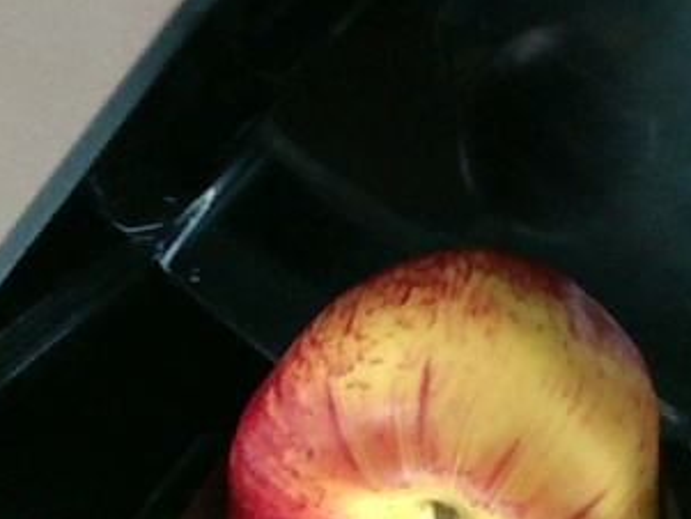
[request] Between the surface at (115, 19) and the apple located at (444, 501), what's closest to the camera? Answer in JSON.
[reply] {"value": "apple located at (444, 501)"}
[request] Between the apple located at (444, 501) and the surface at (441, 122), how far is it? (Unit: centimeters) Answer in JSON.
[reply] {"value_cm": 11.6}
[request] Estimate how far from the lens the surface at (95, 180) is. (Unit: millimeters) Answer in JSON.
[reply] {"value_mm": 148}
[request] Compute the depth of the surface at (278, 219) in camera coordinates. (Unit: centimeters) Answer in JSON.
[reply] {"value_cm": 25.4}
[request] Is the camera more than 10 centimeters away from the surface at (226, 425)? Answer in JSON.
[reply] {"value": true}
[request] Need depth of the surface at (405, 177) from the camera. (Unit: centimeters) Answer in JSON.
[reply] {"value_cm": 23.5}
